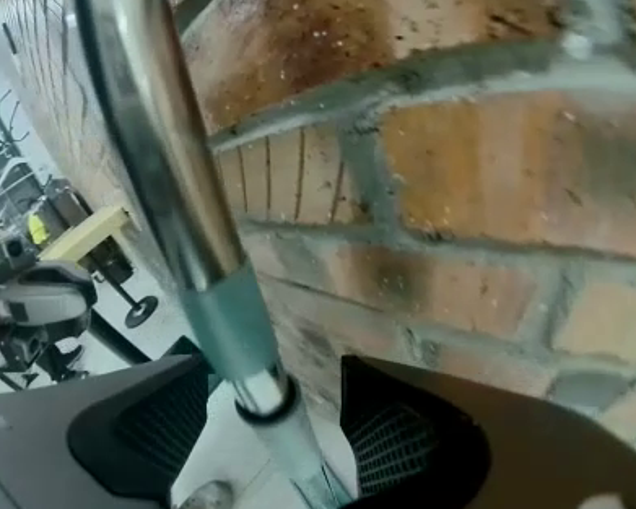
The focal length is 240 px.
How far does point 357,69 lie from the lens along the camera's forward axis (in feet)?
0.202

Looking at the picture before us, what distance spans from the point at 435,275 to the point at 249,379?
84 mm

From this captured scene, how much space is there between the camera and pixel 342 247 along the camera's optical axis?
0.125m

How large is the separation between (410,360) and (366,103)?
163 millimetres

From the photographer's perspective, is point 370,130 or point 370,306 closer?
point 370,130

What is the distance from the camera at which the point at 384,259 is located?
114 millimetres

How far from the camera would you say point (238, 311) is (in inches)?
3.32

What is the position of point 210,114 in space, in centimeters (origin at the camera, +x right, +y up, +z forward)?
(-5.2, 7.1, 10.5)

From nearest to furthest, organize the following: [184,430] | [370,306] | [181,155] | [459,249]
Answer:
[181,155] → [184,430] → [459,249] → [370,306]

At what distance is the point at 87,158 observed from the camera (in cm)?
37.5

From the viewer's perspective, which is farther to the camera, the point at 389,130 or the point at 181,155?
the point at 389,130

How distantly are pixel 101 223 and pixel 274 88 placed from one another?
0.573 meters

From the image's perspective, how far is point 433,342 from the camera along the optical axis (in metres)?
0.138

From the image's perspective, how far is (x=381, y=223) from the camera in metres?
0.100

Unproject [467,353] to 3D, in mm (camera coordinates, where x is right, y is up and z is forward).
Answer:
(85, -55, 127)

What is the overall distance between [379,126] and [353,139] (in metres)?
0.011

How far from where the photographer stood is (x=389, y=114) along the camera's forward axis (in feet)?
0.221

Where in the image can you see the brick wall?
[531,155]
